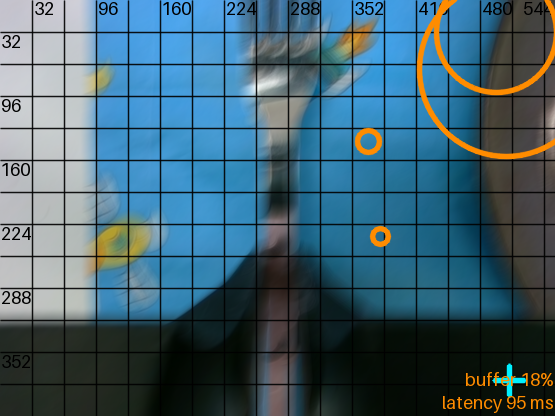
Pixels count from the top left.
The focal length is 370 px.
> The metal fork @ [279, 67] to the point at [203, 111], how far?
5 cm
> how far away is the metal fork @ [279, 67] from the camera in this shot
13 cm
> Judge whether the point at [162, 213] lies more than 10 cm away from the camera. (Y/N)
Y
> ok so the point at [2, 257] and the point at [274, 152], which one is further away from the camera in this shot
the point at [2, 257]
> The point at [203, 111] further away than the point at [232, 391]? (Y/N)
Y
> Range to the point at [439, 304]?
15 cm
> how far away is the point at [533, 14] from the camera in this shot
11 cm
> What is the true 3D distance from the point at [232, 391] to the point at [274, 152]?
9 cm
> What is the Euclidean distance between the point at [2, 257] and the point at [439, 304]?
23 cm
